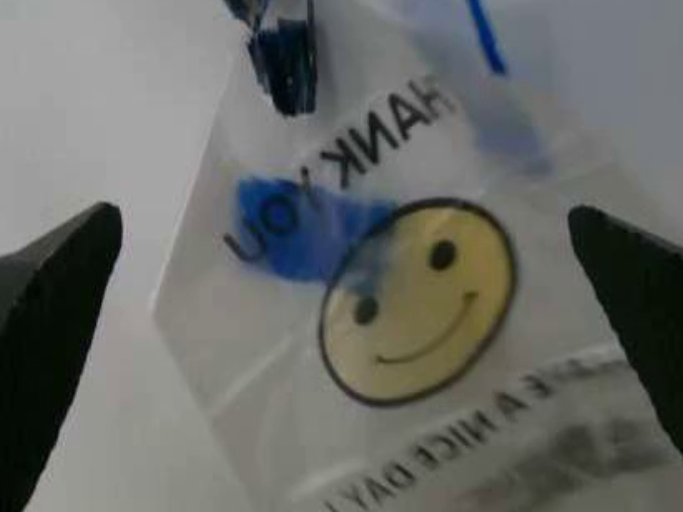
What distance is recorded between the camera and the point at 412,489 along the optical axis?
40.9cm

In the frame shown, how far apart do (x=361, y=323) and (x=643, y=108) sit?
0.193 metres

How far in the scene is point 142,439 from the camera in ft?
1.671

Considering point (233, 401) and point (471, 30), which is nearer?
point (471, 30)

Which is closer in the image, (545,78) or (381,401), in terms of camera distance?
(545,78)

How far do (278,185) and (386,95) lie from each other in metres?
0.092

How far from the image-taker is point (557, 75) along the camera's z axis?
30.1 cm

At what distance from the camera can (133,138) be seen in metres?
0.417

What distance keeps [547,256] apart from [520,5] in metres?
0.109

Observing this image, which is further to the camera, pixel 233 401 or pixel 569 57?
pixel 233 401

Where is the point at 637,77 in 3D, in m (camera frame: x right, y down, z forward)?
(0.151, -0.069, 0.289)

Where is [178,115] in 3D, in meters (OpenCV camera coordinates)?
(-0.123, -0.080, 0.395)

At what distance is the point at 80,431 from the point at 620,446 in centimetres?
47.9

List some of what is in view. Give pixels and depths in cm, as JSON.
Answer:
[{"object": "bag", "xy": [426, 306], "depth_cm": 36.5}]

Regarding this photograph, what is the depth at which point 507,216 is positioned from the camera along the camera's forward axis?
1.089 ft

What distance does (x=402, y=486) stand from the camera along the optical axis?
41.2cm

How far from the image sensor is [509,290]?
1.129 ft

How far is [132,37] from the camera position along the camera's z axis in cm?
39.1
